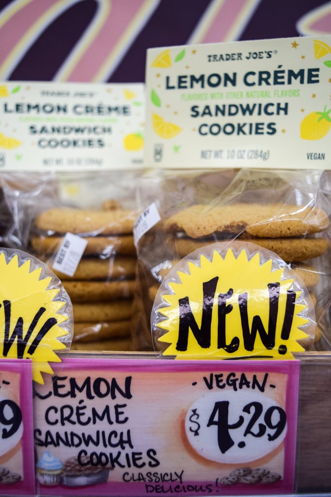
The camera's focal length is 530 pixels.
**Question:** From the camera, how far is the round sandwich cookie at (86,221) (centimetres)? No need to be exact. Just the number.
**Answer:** 33

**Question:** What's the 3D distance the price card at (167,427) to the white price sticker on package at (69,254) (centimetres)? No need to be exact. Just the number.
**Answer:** 12

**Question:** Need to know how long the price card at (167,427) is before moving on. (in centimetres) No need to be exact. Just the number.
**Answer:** 12

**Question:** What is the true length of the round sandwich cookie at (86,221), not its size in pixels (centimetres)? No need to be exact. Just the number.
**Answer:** 6

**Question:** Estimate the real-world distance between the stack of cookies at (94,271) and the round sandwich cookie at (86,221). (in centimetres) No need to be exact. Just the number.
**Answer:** 3

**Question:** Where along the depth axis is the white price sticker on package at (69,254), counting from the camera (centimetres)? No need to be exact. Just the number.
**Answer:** 32

